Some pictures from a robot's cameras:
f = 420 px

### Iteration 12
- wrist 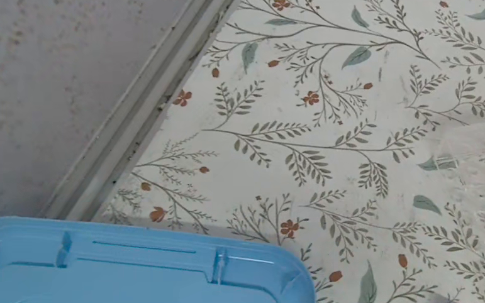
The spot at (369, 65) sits 37.9 cm from the camera.

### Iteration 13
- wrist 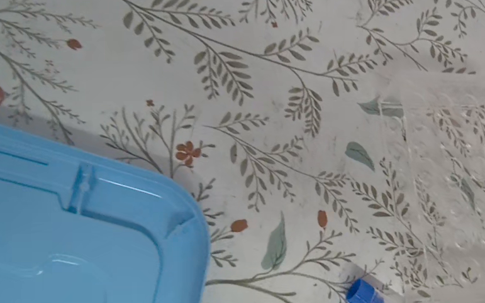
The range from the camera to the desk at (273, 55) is 28.0 cm.
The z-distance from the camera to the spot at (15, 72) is 25.4 cm.
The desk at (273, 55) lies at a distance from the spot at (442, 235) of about 15.3 cm.
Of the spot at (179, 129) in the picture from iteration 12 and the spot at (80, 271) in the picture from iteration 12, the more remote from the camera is the spot at (179, 129) in the picture from iteration 12.
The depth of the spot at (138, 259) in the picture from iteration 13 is 22.3 cm.
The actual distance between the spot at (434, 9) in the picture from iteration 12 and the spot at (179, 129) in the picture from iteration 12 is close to 26.2 cm.
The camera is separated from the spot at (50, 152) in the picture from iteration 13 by 22.8 cm.
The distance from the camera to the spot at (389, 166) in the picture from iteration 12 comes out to 32.2 cm.
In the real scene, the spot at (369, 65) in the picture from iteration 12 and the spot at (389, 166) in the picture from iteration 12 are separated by 9.9 cm, point to point.
